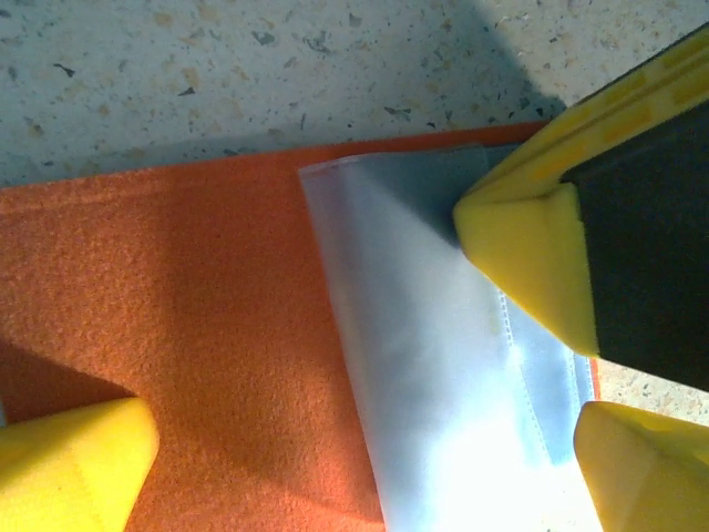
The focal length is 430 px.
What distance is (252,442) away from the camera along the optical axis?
10.2cm

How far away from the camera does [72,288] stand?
0.277 ft

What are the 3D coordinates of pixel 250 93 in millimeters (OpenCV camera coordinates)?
(-22, -37, 92)

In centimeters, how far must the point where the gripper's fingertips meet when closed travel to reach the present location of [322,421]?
1.7

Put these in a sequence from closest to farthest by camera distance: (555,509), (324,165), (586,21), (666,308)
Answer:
(666,308), (324,165), (586,21), (555,509)

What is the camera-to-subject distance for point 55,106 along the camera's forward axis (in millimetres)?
81

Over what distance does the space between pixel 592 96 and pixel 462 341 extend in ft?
0.215

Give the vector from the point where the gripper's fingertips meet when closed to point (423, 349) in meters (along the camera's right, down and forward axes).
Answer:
(0.016, -0.013, 0.017)

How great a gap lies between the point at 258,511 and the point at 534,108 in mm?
126

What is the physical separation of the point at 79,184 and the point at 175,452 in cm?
6.1

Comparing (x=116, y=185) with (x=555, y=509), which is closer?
(x=116, y=185)

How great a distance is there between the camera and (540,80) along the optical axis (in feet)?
0.379

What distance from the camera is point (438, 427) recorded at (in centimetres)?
11.6

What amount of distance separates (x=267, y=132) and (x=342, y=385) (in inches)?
2.45

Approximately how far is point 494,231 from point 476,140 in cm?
3.4

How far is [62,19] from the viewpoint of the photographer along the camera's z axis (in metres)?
0.080

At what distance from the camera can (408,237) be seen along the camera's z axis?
0.337ft

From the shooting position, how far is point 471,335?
0.380 ft

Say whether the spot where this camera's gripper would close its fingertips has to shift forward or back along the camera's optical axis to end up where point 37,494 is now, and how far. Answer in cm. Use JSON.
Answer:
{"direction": "back", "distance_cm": 3.1}

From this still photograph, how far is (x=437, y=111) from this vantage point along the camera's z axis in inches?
4.21

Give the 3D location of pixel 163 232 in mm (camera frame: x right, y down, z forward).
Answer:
(-40, -7, 89)

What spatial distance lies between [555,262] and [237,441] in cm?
7.9

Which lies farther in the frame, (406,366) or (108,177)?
(406,366)

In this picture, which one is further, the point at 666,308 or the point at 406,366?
the point at 406,366

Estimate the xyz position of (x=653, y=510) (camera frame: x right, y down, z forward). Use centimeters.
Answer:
(4.9, 4.0, 7.0)

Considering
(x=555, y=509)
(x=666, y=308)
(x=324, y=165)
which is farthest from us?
(x=555, y=509)

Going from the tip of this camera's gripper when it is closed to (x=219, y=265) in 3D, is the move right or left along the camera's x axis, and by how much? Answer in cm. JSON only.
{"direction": "left", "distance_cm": 3.1}
